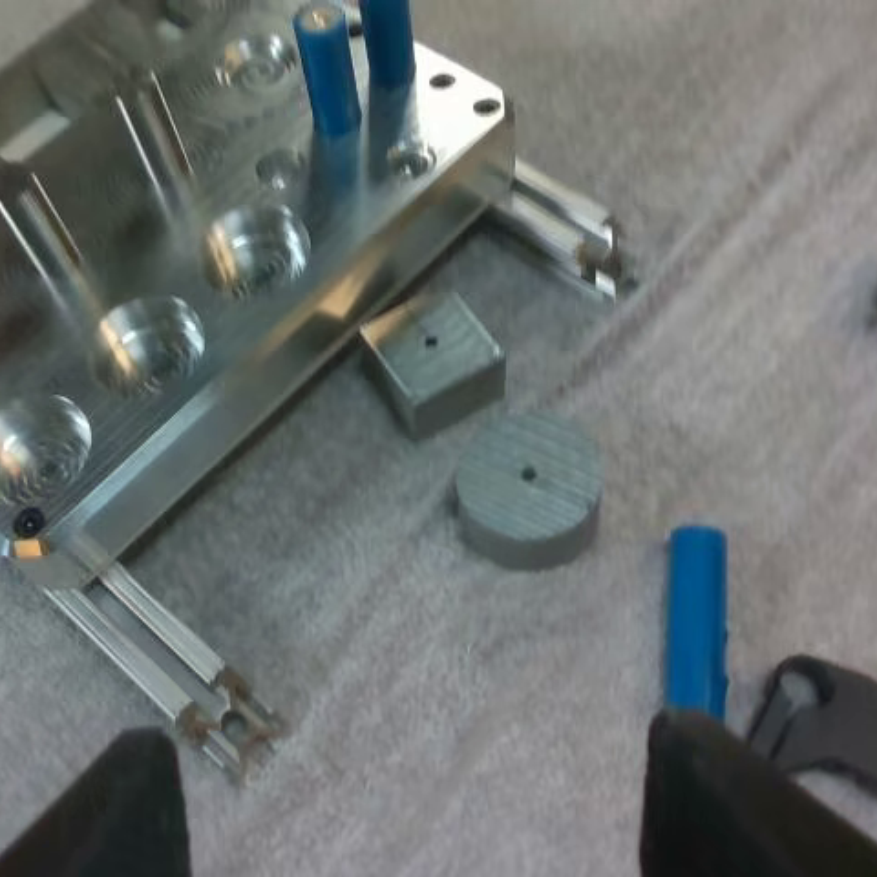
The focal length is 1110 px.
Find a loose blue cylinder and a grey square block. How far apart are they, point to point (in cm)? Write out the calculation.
Loose blue cylinder: at (698, 620), depth ≈ 35.5 cm
Grey square block: at (432, 362), depth ≈ 39.7 cm
Gap across the image ≈ 11.9 cm
Depth gap = 39.7 - 35.5 = 4.2 cm
Total distance = √(gap across the image² + depth gap²) = √(11.9² + 4.2²) = 12.6 cm
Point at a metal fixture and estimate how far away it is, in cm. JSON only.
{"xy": [179, 240], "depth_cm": 40.1}
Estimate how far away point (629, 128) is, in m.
0.473
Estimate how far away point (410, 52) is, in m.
0.417
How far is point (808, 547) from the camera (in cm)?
37.7
